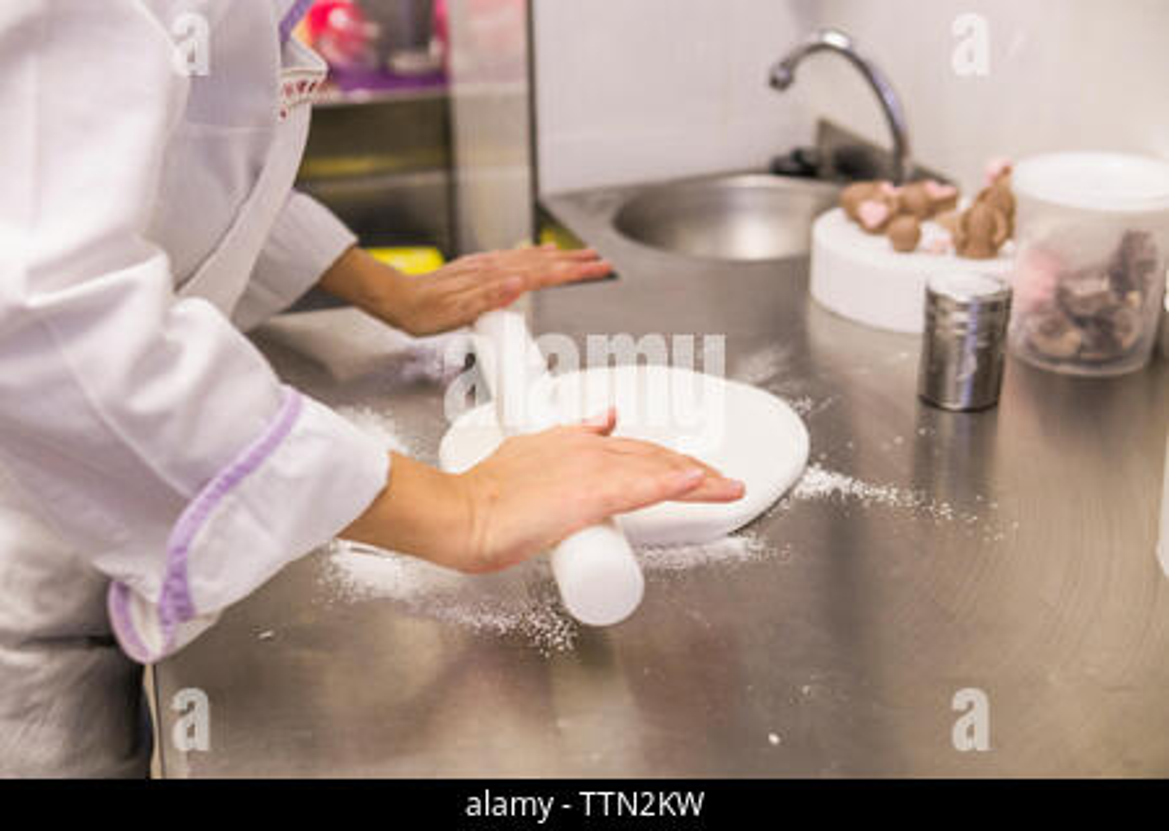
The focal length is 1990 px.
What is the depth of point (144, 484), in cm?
110.3
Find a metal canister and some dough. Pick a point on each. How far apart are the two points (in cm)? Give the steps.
Metal canister: pixel (965, 341), depth ≈ 147.1 cm
Dough: pixel (679, 427), depth ≈ 143.7 cm
Difference across the image ≈ 22.2 cm
Depth difference = 147.1 - 143.7 = 3.4 cm
Distance = √(difference across the image² + depth difference²) = √(22.2² + 3.4²) = 22.5 cm
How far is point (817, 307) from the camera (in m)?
1.706
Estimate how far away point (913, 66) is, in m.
1.955
